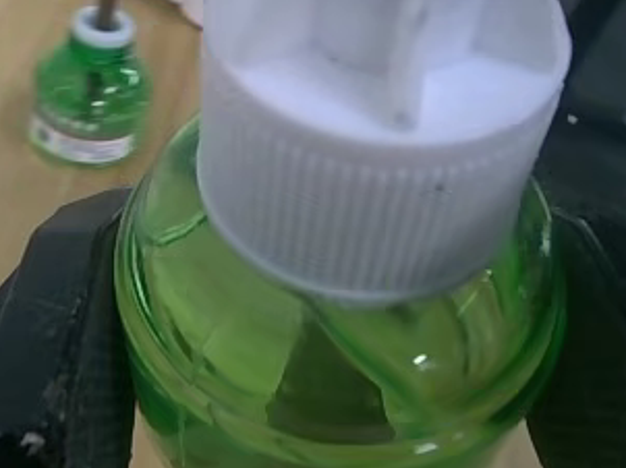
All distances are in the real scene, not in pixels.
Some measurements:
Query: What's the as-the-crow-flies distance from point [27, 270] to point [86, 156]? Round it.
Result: Approx. 0.24 m.
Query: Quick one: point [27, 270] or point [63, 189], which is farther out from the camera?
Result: Point [63, 189].
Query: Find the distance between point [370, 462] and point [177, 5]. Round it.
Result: Approx. 0.36 m.
